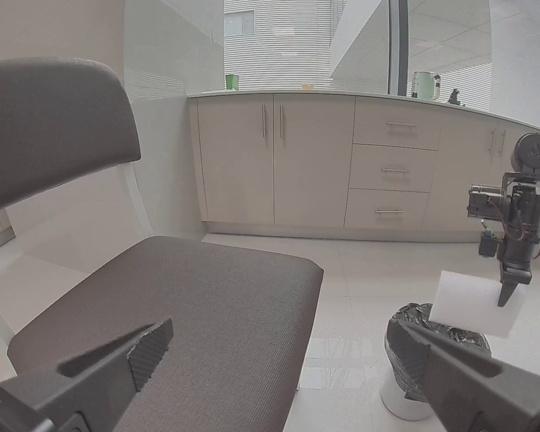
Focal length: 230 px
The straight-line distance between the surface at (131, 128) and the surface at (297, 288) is 41.2 cm.
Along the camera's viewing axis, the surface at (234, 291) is 31.2 cm out.
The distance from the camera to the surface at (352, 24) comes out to 116.9 cm.
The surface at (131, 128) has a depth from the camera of 38.5 cm.
